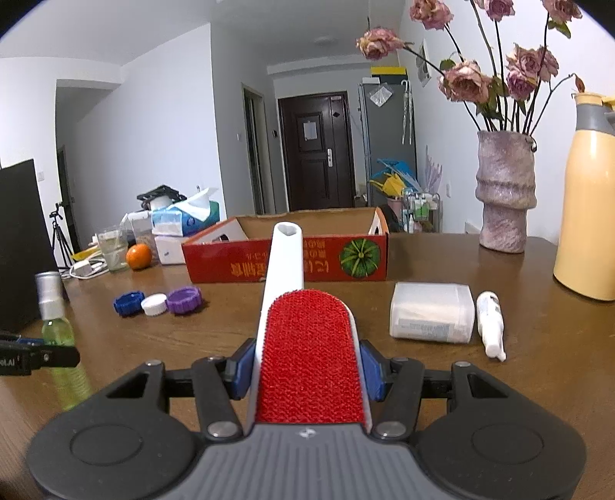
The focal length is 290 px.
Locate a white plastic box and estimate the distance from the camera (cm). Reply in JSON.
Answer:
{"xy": [431, 317], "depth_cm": 25.2}

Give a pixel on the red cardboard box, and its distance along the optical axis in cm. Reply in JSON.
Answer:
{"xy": [333, 261], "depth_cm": 40.6}

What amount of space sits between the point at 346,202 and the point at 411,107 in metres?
2.366

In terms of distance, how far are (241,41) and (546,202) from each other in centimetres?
388.9

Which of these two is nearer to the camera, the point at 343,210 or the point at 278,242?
the point at 278,242

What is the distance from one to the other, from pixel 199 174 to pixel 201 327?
281.0cm

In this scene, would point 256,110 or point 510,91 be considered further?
point 256,110

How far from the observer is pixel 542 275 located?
1.196ft

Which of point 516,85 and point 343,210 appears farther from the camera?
point 343,210

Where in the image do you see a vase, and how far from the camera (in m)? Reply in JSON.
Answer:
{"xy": [506, 192], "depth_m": 0.424}

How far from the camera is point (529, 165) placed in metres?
0.387

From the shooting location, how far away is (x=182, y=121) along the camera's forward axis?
8.169 feet

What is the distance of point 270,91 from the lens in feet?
13.206

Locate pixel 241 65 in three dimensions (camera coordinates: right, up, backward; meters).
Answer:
(-0.865, 2.757, -2.893)

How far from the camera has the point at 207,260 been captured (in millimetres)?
441

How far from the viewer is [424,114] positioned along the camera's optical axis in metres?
2.080

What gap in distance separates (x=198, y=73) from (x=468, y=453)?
10.880 feet

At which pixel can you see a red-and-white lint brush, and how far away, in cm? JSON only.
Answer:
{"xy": [308, 354], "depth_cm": 11.9}

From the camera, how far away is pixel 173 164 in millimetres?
2685

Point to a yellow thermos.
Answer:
(588, 215)

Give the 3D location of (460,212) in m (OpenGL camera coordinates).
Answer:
(0.892, 0.381, -1.488)

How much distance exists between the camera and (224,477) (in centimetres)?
4.2

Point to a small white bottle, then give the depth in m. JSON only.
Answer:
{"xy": [490, 325], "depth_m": 0.234}
